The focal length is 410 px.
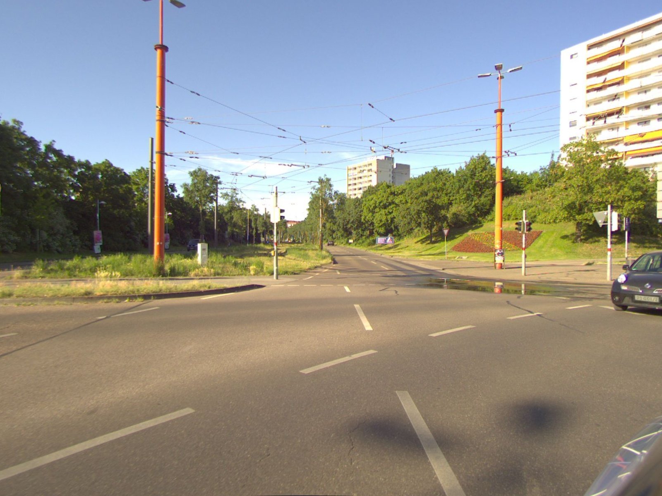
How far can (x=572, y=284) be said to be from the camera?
55.4 feet

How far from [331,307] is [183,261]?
15773 millimetres

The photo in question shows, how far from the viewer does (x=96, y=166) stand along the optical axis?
49154 mm

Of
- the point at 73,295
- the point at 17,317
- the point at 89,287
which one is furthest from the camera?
the point at 89,287

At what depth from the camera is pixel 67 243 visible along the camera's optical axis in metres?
43.3

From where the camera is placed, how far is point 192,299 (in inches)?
390

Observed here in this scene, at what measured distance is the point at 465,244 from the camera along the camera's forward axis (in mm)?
51737

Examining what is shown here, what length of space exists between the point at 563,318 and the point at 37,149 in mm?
53493

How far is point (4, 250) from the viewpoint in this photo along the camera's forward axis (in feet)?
118

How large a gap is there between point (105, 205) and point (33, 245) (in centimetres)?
1145

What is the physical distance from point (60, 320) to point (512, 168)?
67755 millimetres

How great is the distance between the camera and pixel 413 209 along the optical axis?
5628 cm

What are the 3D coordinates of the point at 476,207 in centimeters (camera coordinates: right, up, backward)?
(2033, 552, -5914)

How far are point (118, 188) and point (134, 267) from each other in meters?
38.8

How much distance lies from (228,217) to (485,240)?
3233 cm

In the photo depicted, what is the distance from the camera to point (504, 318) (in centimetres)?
859

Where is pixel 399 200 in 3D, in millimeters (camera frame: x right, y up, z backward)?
(11403, 7723, -70202)

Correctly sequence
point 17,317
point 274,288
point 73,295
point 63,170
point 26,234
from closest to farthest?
point 17,317
point 73,295
point 274,288
point 26,234
point 63,170

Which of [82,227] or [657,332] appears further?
[82,227]

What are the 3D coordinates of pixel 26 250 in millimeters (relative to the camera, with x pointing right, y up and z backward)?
(-29765, -240, -38382)

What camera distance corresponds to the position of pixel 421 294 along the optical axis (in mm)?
12186

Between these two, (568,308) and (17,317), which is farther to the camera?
(568,308)

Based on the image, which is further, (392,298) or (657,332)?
(392,298)
